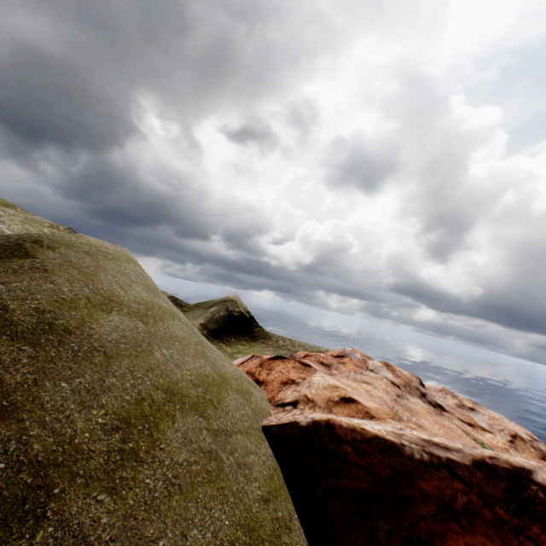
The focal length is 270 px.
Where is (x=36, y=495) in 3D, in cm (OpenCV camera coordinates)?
(-384, 360, 443)

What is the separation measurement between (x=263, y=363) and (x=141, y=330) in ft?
29.3

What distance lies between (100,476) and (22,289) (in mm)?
5164

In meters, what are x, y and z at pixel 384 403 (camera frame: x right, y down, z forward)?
(6.44, 7.58, 15.80)

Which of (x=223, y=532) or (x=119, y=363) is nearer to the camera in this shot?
(x=223, y=532)

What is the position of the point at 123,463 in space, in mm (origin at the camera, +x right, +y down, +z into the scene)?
(-3025, 3852, 5516)

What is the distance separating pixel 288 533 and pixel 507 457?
853 centimetres

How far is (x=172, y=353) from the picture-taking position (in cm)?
888

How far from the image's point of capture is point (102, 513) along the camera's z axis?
4.75 metres

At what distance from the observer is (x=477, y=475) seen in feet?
31.2

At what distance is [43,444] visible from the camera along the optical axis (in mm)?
4918

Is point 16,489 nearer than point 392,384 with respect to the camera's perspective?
Yes

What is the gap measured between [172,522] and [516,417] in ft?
345

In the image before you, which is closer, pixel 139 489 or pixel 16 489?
pixel 16 489

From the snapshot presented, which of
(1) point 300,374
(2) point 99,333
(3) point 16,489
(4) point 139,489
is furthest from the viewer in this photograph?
(1) point 300,374

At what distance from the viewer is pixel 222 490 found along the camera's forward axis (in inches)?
263

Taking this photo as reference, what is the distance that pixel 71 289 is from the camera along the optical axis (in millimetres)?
7961

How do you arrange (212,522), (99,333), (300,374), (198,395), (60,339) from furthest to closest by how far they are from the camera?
(300,374)
(198,395)
(99,333)
(60,339)
(212,522)

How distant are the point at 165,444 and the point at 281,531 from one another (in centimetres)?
404

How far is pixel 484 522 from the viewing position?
29.3ft

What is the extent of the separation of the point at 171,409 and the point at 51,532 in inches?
121

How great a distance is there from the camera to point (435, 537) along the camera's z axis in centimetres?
859

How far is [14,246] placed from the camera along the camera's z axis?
8.61m
